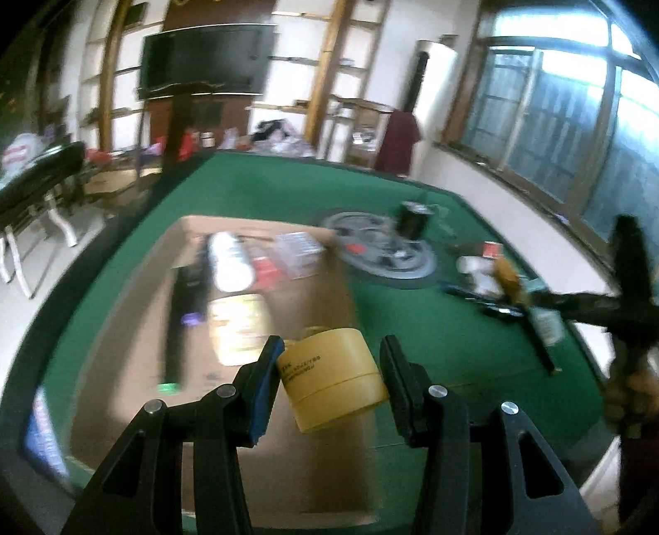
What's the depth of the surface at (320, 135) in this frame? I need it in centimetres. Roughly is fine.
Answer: roughly 193 centimetres
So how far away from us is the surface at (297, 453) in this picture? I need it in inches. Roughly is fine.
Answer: roughly 5 inches
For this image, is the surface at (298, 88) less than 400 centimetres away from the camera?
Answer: yes
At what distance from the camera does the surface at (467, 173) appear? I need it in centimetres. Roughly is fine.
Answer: roughly 151 centimetres
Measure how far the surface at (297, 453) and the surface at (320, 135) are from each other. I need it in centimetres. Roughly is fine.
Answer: roughly 217 centimetres
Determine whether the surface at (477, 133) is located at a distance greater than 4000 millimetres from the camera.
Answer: no
